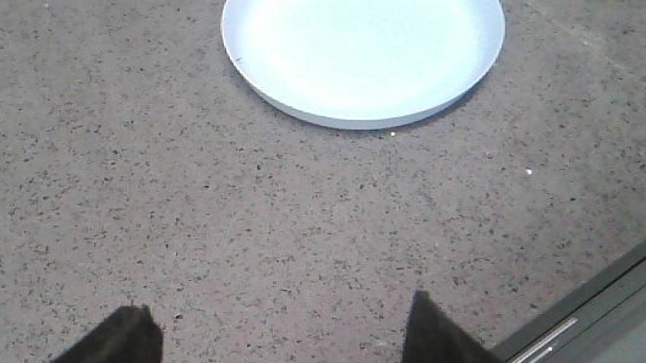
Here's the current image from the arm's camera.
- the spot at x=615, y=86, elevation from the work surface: 0.0cm
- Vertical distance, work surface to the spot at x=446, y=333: 18.2cm
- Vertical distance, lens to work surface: 28.0cm
